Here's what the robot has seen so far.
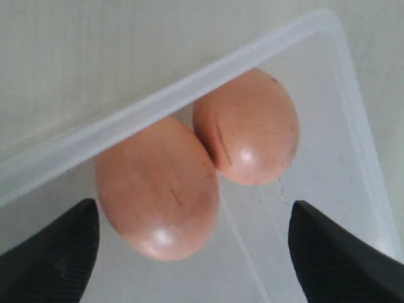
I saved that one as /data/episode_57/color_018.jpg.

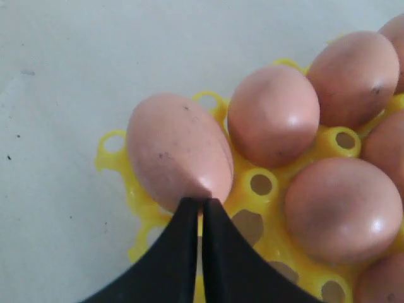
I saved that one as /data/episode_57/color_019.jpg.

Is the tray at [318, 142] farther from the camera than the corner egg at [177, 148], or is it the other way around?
It would be the tray.
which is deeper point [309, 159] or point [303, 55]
My answer is point [303, 55].
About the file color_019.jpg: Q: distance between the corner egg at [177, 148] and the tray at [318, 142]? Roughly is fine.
About 7cm, straight-line.
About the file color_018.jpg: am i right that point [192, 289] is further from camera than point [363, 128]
no
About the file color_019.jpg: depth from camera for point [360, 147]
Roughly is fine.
The depth is 15cm.
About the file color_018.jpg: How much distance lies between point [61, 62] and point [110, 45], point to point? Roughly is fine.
Estimated: 2cm.
